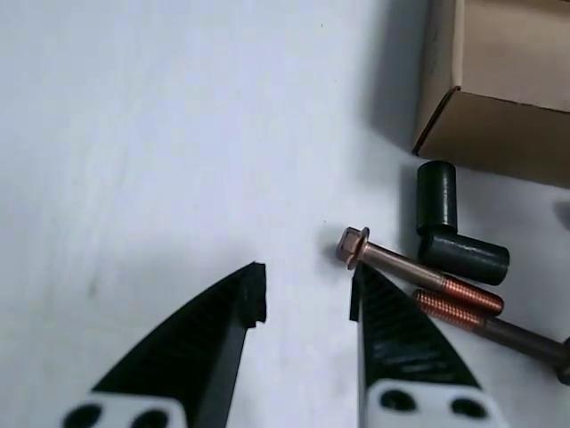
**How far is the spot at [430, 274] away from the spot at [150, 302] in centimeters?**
12.2

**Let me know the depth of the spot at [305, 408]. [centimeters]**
16.0

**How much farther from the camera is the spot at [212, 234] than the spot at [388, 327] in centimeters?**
9.2

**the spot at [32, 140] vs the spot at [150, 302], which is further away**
spot at [32, 140]

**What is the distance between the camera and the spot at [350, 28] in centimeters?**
25.6

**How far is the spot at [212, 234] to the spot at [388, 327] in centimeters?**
11.1

